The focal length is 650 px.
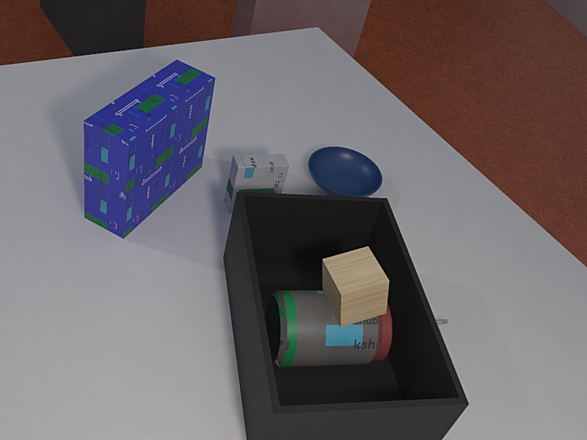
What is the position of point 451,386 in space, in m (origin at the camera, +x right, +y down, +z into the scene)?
(0.161, 0.169, 0.660)

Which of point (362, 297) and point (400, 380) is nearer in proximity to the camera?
point (362, 297)

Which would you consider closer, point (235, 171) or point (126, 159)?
point (126, 159)

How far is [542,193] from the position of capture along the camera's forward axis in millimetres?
2334

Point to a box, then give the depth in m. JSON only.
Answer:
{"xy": [145, 146], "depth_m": 0.794}

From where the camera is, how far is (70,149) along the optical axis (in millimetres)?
964

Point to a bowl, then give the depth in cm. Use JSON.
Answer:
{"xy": [344, 172], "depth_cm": 106.0}

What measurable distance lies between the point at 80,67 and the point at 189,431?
702 mm

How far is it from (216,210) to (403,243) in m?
0.29

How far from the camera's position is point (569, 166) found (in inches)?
98.62

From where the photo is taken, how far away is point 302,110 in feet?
3.85

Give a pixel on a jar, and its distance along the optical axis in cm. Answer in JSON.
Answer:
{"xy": [321, 334], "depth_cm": 71.8}

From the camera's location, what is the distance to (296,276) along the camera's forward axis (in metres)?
0.88

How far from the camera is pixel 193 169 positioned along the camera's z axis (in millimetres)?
970

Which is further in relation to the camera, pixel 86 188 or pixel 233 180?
pixel 233 180

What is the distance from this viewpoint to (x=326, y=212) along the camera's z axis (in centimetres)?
83.7

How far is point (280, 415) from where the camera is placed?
1.941 ft

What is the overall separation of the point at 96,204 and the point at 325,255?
31.3 cm

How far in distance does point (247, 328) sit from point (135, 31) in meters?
1.65

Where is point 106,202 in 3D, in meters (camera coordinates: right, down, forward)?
(-0.240, -0.023, 0.831)
